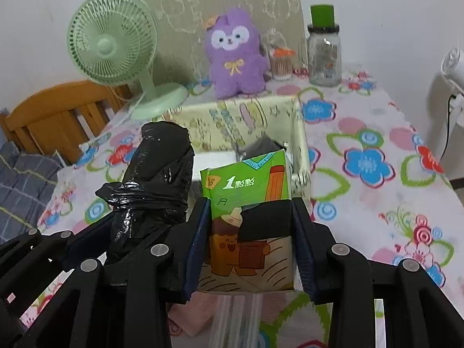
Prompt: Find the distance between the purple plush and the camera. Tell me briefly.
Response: The purple plush appears at a camera distance of 51.4 cm.

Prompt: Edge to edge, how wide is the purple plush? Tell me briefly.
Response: Edge to edge, the purple plush spans 12.3 cm.

